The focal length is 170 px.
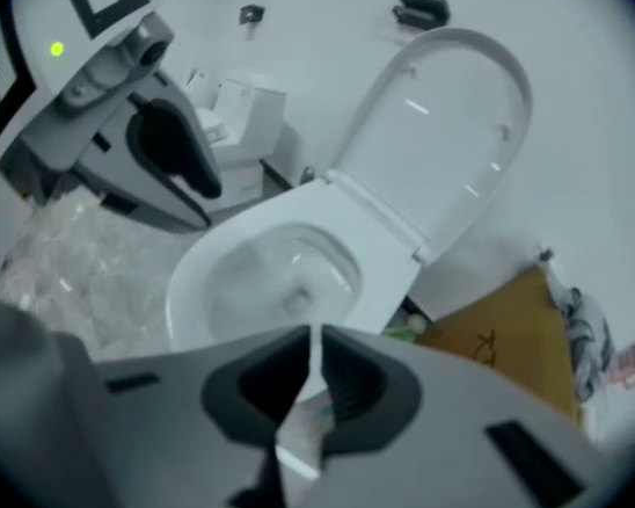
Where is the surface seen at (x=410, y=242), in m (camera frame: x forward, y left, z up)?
(0.414, -0.238, 0.026)

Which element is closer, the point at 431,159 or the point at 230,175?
the point at 431,159

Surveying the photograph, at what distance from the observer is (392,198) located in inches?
17.02

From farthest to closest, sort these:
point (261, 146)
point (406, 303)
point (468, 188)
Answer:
1. point (406, 303)
2. point (261, 146)
3. point (468, 188)

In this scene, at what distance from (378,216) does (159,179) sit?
0.45 meters

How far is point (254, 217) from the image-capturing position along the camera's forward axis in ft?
1.15

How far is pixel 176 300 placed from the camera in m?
0.21

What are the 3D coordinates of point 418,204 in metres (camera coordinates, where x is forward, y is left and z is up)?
(0.397, -0.259, 0.123)

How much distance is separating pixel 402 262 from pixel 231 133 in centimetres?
86.2

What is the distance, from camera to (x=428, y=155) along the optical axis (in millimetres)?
339

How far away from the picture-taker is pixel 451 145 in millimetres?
297

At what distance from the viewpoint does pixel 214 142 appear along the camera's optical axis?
58.2 centimetres

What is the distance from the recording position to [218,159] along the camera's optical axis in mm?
635

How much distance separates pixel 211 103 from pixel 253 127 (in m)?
1.06

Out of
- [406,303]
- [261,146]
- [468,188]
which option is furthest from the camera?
[406,303]

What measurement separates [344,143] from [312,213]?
230 mm

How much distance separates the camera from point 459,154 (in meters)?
0.29

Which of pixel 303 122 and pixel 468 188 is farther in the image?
pixel 303 122

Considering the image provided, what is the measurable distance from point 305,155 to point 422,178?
0.68 meters

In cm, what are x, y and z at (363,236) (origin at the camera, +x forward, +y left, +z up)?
(40.9, -11.0, 4.3)

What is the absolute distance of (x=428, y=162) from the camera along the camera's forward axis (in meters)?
0.35

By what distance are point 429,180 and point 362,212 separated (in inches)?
7.46

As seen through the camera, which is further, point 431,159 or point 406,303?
point 406,303
